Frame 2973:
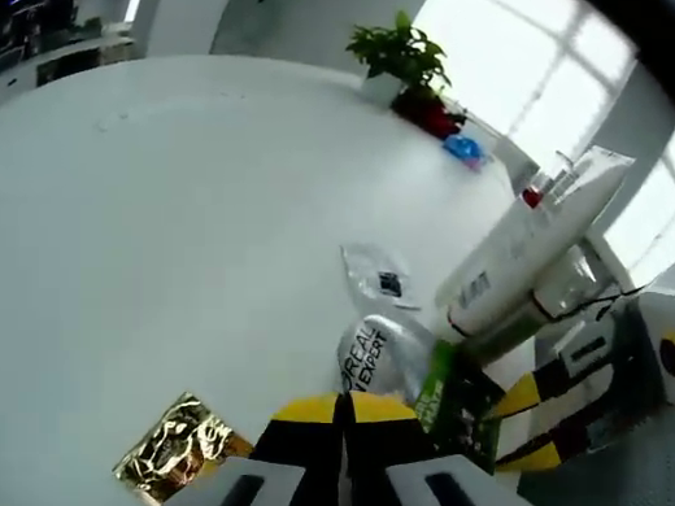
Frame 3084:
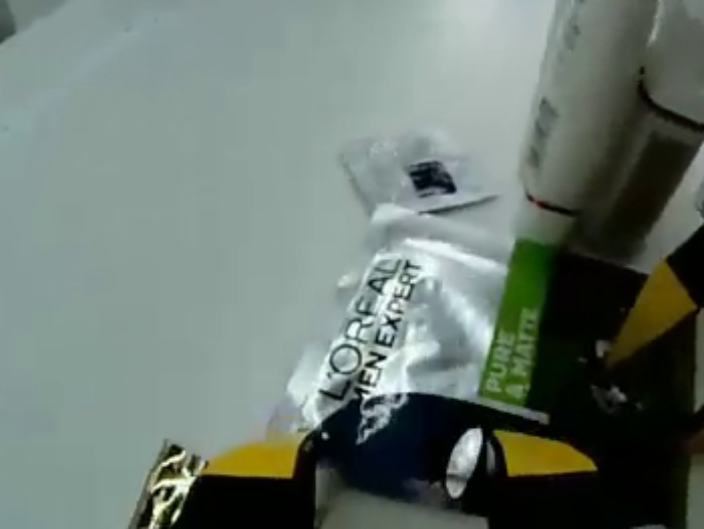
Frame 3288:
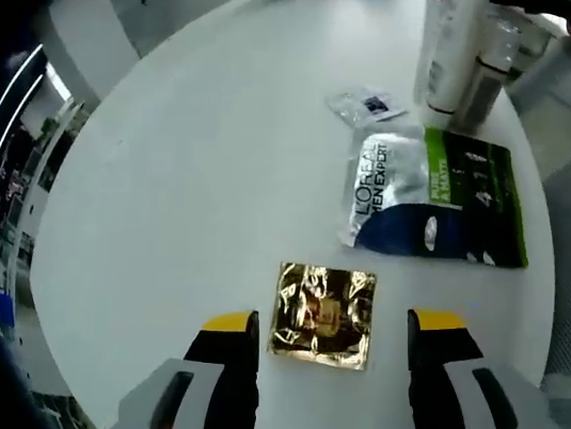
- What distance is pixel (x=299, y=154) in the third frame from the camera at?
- ~187mm
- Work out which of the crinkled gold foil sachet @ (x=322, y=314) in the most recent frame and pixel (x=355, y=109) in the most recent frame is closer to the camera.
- the crinkled gold foil sachet @ (x=322, y=314) in the most recent frame
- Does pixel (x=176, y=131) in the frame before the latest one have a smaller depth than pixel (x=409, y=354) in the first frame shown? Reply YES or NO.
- NO
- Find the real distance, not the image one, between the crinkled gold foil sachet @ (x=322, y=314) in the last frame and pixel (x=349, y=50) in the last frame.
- ~327mm
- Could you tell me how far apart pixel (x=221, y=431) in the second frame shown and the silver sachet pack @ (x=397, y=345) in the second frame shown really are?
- ~72mm
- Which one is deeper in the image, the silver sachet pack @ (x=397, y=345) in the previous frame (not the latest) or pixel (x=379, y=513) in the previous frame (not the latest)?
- the silver sachet pack @ (x=397, y=345) in the previous frame (not the latest)
